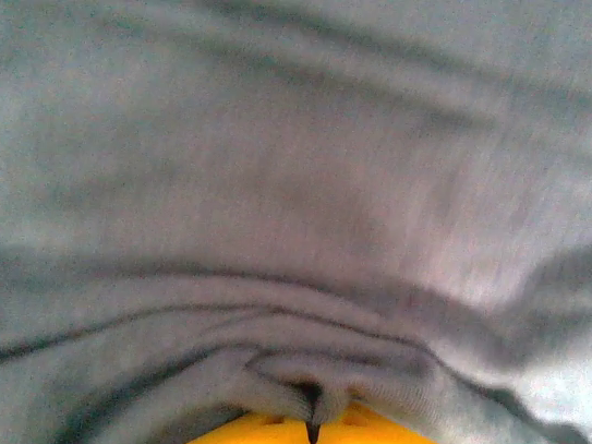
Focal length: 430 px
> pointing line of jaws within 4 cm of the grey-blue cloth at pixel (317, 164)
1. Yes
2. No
2. No
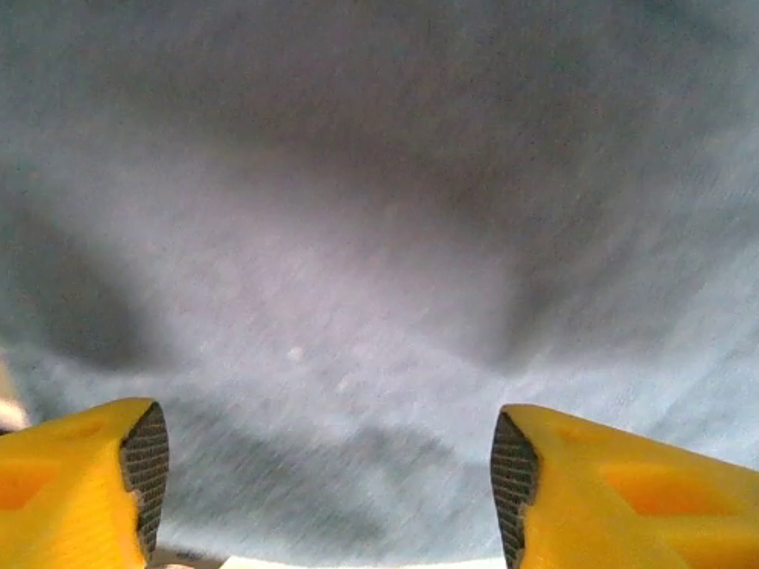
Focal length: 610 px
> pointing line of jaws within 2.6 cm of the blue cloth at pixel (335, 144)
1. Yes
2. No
2. No
